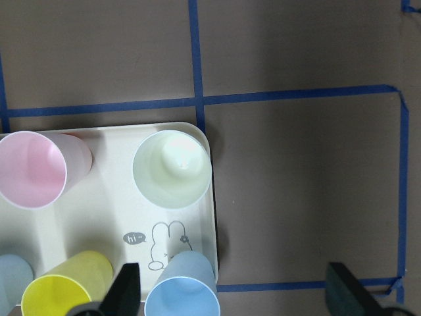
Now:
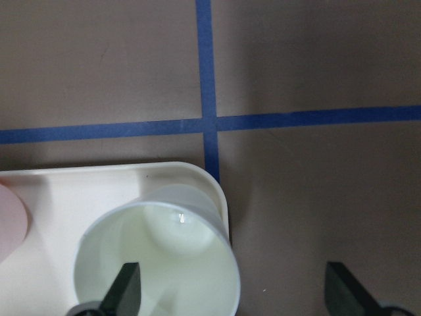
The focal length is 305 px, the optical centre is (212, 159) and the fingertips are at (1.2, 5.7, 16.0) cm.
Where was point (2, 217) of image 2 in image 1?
[77, 156]
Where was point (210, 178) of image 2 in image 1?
[199, 131]
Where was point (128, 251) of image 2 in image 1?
[153, 171]
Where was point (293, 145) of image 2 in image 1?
[248, 112]
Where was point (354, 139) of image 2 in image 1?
[282, 108]
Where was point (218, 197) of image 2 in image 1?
[204, 142]
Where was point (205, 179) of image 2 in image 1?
[197, 132]
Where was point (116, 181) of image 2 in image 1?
[144, 134]
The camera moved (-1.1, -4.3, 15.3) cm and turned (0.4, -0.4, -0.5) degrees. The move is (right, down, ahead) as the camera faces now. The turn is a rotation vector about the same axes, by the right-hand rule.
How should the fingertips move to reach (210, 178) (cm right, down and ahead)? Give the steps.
Same point in image 1: (199, 131)
Lens distortion: small
Corrected for the turn = (199, 131) rotated by (-0.4, 0.4, 0.5) degrees = (201, 133)
Shift in y = 133 - 178 = -45 px
Pixels from centre = 133 - 159 = -26 px
Depth = (focal length · move down - pixels from centre · move ahead) / shift = (305 · (-4.3) - (-26) · 15.3) / (-45) = (-1311.5 - (-397.8)) / (-45) = -913.7 / (-45) = 20.3 cm
Right of the camera = (x - centre x) · depth / focal length = (210 - 212) · 20.3 / 305 = -0.1 cm
Down from the camera = (y - centre y) · depth / focal length = (178 - 159) · 20.3 / 305 = 1.3 cm
From the fingertips = (right, down, depth) - fingertips = (-0.1, 1.3, 20.3) - (1.2, 5.7, 16.0) = (-1.3, -4.4, 4.3) cm
Between the fingers? no
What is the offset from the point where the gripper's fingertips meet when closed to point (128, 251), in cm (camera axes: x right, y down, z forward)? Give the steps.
Same point in image 1: (153, 171)
Lens distortion: small
Corrected for the turn = (153, 171) rotated by (-0.4, 0.4, 0.5) degrees = (155, 173)
Shift in y = 173 - 251 = -78 px
Pixels from centre = 173 - 159 = 14 px
Depth = (focal length · move down - pixels from centre · move ahead) / shift = (305 · (-4.3) - 14 · 15.3) / (-78) = (-1311.5 - 214.2) / (-78) = -1525.7 / (-78) = 19.6 cm
Right of the camera = (x - centre x) · depth / focal length = (128 - 212) · 19.6 / 305 = -5.4 cm
Down from the camera = (y - centre y) · depth / focal length = (251 - 159) · 19.6 / 305 = 5.9 cm
From the fingertips = (right, down, depth) - fingertips = (-5.4, 5.9, 19.6) - (1.2, 5.7, 16.0) = (-6.6, 0.2, 3.6) cm
Between the fingers? no
